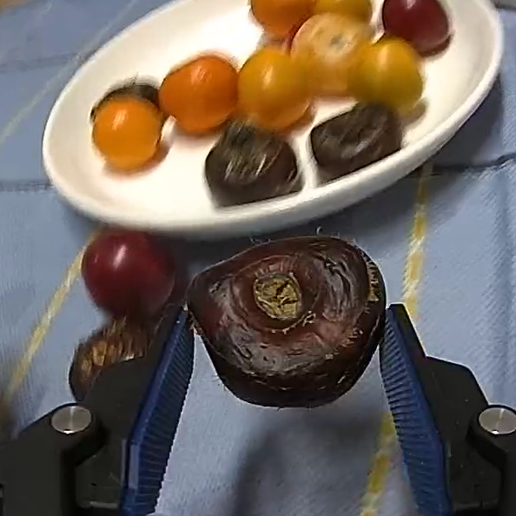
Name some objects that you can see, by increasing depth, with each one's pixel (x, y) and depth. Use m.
1. orange fruit: [387, 71], 0.235 m
2. orange fruit: [274, 95], 0.255 m
3. orange fruit: [327, 45], 0.263 m
4. orange fruit: [126, 129], 0.264 m
5. orange fruit: [200, 94], 0.265 m

